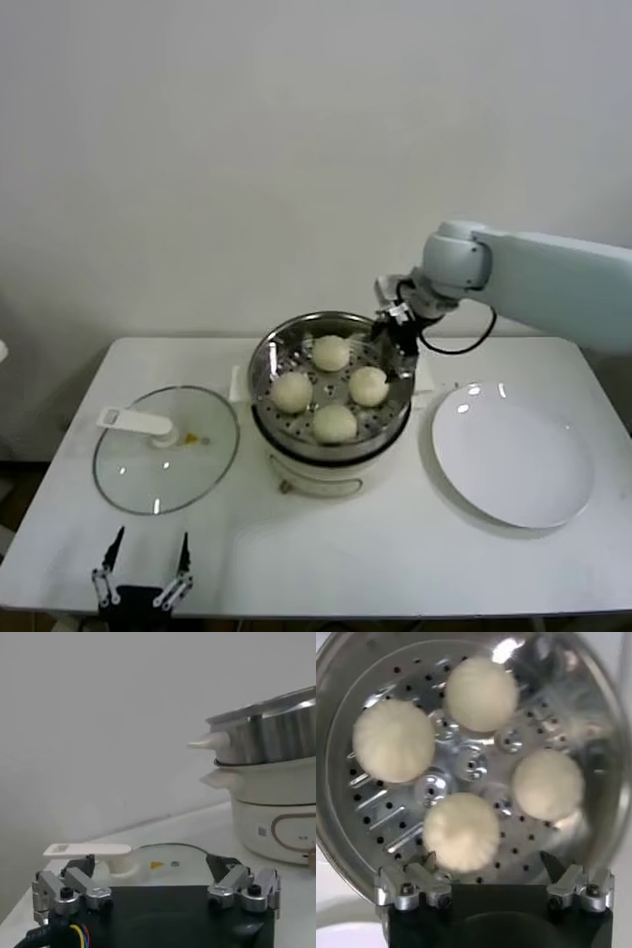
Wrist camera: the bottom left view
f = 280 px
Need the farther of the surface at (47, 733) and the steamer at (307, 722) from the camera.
the surface at (47, 733)
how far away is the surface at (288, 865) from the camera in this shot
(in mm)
approx. 404 mm
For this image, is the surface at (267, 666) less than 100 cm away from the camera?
yes
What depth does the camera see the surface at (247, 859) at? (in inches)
approx. 17.8 in
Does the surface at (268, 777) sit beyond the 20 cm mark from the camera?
yes
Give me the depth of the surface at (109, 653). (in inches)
approx. 27.3 in
